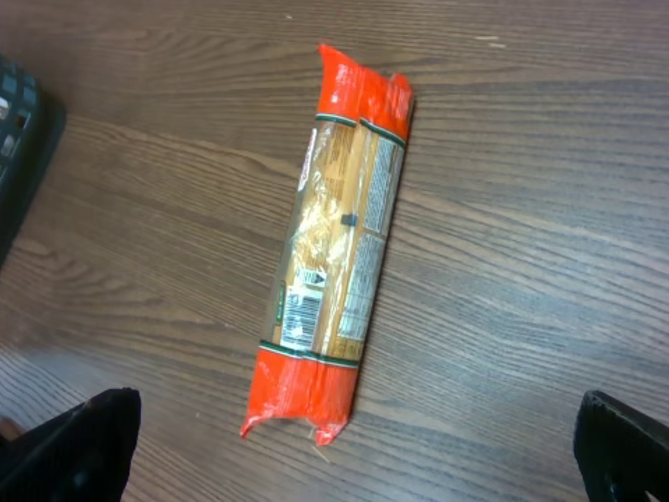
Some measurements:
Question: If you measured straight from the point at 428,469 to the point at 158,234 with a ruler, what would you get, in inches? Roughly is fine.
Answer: 14

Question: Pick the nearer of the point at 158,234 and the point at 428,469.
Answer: point at 428,469

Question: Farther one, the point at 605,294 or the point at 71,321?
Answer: point at 71,321

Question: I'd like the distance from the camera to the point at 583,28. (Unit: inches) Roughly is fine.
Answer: 14

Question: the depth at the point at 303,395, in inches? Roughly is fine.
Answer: 13

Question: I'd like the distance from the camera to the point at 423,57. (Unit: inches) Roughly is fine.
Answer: 16

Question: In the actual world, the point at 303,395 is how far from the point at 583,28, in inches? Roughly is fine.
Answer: 14

